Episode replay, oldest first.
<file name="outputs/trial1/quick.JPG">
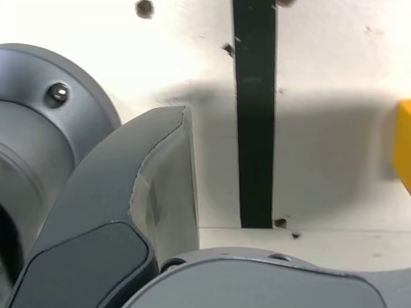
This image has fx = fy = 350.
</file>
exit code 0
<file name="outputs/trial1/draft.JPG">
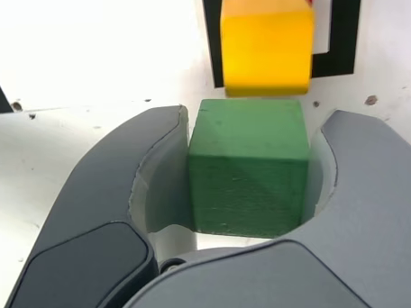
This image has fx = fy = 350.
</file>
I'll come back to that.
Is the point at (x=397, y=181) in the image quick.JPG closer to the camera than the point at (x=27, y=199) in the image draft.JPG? Yes
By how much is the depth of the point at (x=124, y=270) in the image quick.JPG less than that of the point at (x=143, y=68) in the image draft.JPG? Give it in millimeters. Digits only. 187
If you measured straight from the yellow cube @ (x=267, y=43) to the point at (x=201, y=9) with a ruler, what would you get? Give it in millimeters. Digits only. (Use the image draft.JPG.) 92
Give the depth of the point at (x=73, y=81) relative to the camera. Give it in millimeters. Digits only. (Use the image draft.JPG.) 262
